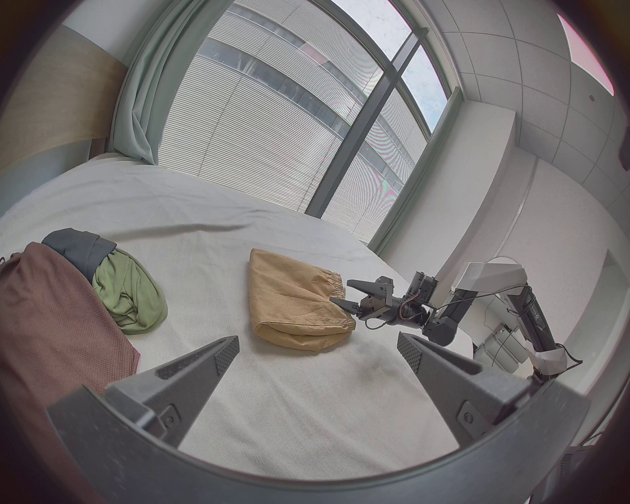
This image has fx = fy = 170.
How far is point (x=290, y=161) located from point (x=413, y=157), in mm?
1535 mm

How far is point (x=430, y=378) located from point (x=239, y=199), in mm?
964 mm

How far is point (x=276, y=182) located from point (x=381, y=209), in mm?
1275 mm

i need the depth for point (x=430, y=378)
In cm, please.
5.5 cm

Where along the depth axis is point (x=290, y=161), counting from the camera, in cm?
118.7 cm

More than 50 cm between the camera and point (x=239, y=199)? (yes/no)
yes

